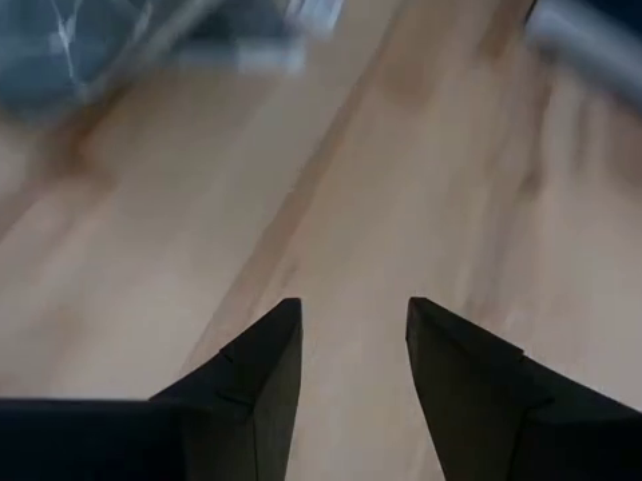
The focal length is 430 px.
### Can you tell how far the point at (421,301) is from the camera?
Approximately 0.101 m

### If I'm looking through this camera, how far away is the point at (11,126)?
Approximately 0.200 m

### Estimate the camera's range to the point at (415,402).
Approximately 0.192 m

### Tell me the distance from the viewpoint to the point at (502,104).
Approximately 0.312 m

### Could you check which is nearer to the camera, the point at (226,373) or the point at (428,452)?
The point at (226,373)

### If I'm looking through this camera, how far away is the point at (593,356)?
Approximately 0.231 m

